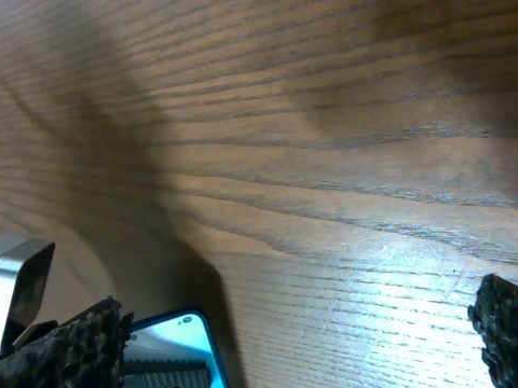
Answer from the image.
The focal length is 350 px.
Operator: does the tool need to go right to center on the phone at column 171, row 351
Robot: No.
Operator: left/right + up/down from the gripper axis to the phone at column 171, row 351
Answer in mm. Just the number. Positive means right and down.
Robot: (-63, 86)
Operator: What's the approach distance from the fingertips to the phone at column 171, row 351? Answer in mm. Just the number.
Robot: 63
